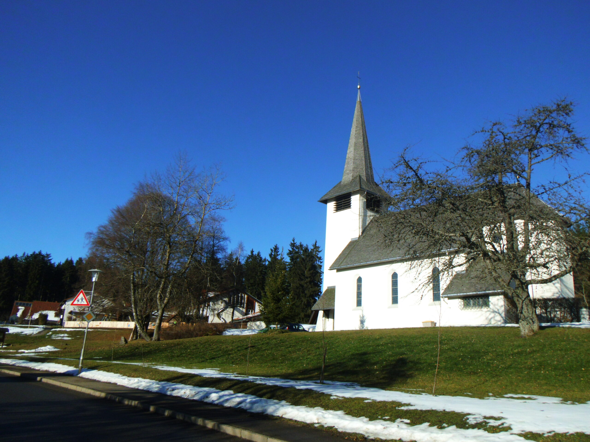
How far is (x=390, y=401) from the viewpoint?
8852 mm

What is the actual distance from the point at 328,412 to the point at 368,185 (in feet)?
110

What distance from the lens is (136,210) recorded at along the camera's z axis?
4038 cm

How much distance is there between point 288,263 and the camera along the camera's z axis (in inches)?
3034

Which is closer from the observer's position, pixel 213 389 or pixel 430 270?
pixel 213 389

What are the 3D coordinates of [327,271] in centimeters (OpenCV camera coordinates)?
(319, 500, 3847)

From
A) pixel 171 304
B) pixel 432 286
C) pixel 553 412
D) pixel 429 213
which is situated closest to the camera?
pixel 553 412

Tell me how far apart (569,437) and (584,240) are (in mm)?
11771

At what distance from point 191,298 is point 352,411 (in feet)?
97.1

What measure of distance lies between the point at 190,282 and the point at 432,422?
97.7 ft

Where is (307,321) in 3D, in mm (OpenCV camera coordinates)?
(2019, 16826, 65562)

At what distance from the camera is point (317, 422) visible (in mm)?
7938

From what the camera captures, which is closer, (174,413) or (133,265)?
(174,413)

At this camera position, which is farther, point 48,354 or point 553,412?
point 48,354

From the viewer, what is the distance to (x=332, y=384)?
1292cm

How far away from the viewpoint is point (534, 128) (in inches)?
667

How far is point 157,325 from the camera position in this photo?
100 ft

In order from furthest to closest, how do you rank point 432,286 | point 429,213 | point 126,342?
point 126,342
point 432,286
point 429,213

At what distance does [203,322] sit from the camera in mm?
39281

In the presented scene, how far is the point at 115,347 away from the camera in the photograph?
2875 centimetres

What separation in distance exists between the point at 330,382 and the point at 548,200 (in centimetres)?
1150

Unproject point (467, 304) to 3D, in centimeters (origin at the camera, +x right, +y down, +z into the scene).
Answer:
(1128, 548, 2569)

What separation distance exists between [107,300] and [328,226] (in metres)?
25.2
